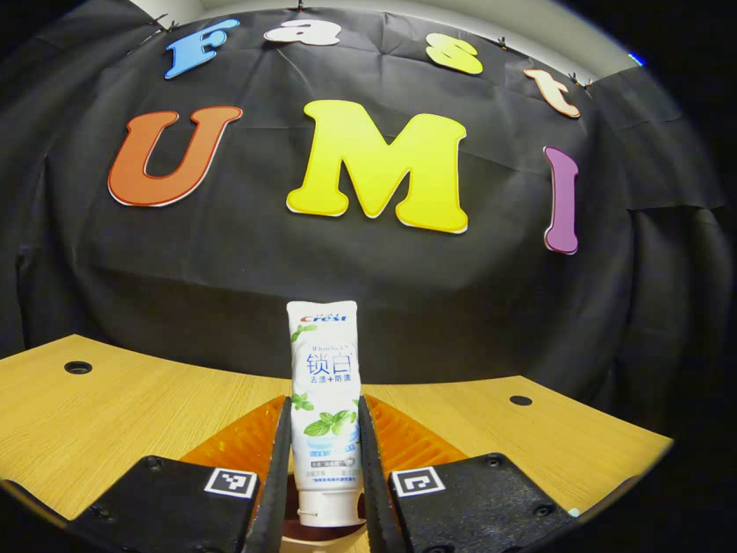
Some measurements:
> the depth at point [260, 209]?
18.4 inches
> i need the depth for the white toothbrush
white toothbrush not found
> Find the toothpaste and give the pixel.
[325, 410]
